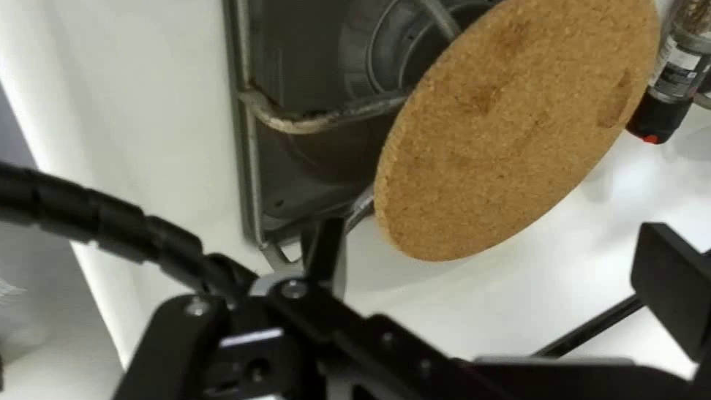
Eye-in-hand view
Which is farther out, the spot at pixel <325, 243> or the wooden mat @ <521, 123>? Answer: wooden mat @ <521, 123>
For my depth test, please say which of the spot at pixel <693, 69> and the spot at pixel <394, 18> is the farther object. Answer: spot at pixel <693, 69>
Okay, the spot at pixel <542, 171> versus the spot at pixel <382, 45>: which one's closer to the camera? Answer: spot at pixel <382, 45>
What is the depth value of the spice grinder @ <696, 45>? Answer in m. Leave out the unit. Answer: 0.333
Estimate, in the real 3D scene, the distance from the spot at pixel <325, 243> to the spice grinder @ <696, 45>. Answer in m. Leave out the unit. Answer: 0.319
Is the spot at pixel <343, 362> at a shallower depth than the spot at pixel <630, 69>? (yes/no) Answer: yes
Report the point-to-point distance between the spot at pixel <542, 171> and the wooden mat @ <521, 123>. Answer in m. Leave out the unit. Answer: 0.058
